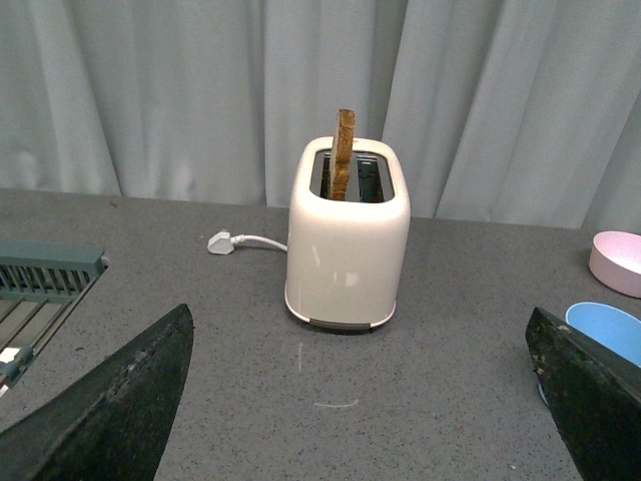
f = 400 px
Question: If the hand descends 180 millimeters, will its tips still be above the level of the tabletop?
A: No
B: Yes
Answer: B: Yes

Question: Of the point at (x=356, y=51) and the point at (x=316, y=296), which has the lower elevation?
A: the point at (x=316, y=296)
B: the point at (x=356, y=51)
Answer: A: the point at (x=316, y=296)

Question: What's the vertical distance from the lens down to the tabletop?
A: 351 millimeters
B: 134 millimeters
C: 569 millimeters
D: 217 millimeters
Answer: A: 351 millimeters

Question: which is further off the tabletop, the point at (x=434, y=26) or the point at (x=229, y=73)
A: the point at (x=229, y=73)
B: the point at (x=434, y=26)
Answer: B: the point at (x=434, y=26)

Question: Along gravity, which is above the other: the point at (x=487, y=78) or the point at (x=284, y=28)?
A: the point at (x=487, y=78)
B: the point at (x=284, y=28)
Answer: B: the point at (x=284, y=28)

